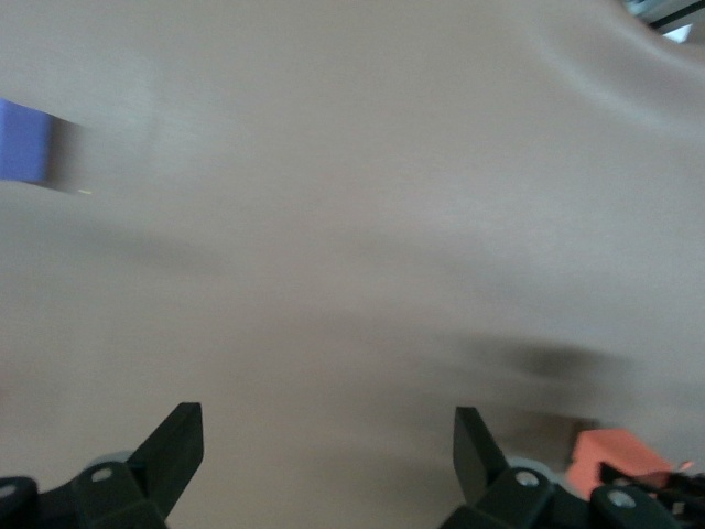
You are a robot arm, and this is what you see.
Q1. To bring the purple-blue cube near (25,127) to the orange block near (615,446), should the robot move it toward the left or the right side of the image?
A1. right

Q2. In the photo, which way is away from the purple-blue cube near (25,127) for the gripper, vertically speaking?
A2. down

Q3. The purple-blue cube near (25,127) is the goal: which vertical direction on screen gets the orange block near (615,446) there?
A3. up

